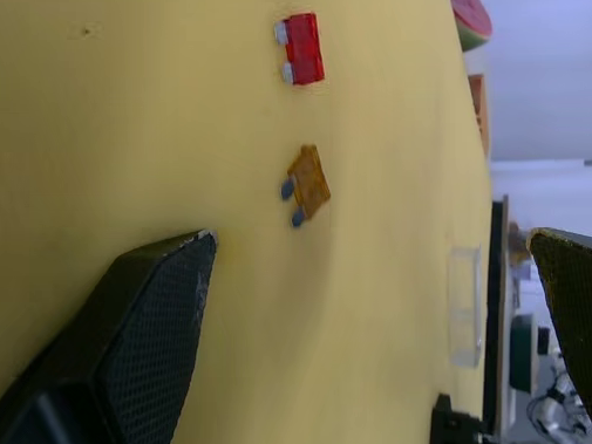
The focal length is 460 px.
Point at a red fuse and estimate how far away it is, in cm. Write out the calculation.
Position in the image: (301, 47)
Endpoints: (293, 15), (304, 85)
Apparent span = sqrt((304 - 293)**2 + (85 - 15)**2) = 71 px
True span ~ 1.8 cm
Distance = focal length * true span / apparent span = 460 * 1.8 / 71 = 11.7 cm
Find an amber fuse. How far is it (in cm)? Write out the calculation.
Position in the image: (307, 184)
Endpoints: (295, 159), (312, 216)
Apparent span = sqrt((312 - 295)**2 + (216 - 159)**2) = 59 px
True span ~ 1.8 cm
Distance = focal length * true span / apparent span = 460 * 1.8 / 59 = 14.0 cm
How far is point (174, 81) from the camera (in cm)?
8.9
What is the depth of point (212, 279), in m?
0.093
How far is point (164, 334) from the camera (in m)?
0.070
